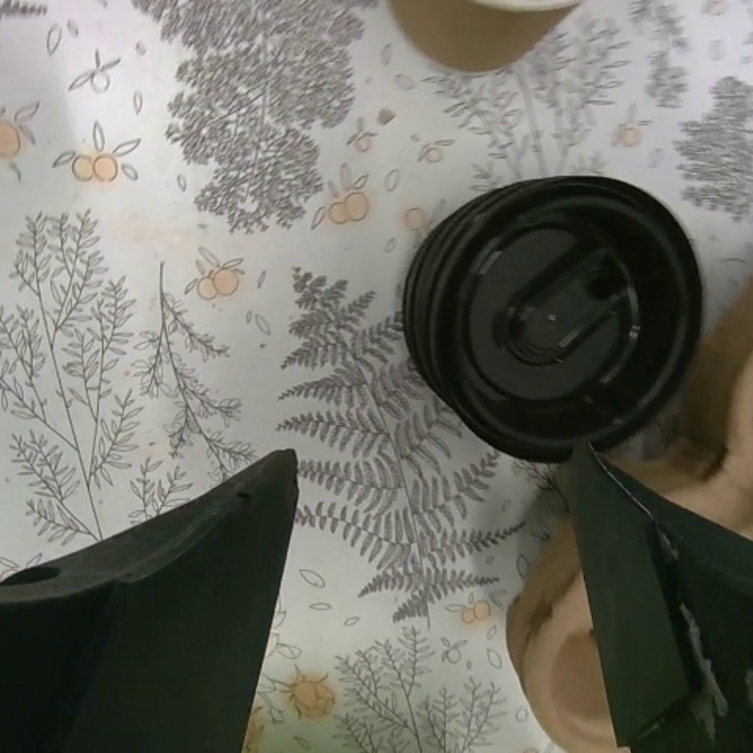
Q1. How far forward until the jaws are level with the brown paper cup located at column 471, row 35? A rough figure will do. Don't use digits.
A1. Thirteen centimetres

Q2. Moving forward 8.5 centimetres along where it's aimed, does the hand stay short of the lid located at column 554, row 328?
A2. No

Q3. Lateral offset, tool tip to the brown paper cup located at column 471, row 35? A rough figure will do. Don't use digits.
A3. One centimetre right

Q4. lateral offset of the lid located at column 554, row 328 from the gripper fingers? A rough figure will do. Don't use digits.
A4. Four centimetres right

